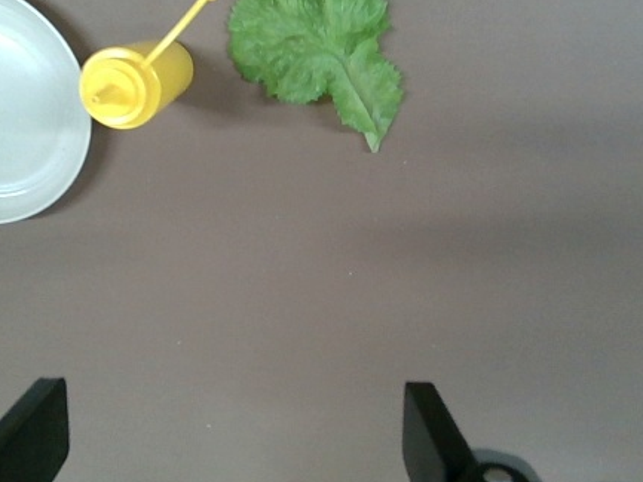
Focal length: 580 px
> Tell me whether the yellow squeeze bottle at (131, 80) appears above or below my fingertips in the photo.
Above.
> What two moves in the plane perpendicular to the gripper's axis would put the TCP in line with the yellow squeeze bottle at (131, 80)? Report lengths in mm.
69 mm left; 100 mm up.
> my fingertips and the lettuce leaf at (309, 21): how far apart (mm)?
Approx. 332 mm.
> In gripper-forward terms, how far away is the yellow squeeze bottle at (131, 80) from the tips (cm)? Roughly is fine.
Approx. 17 cm.
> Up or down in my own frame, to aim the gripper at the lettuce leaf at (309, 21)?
Up.
